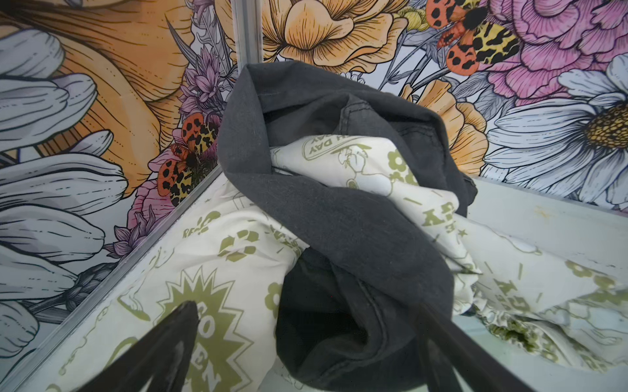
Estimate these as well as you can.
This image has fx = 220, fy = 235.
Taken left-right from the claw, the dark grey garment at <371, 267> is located 0.04 metres to the right.
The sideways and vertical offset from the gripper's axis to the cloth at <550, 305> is 0.16 metres to the right and 0.04 metres down.
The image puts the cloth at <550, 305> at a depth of 0.15 metres.
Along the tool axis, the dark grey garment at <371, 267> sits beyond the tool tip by 0.04 metres.
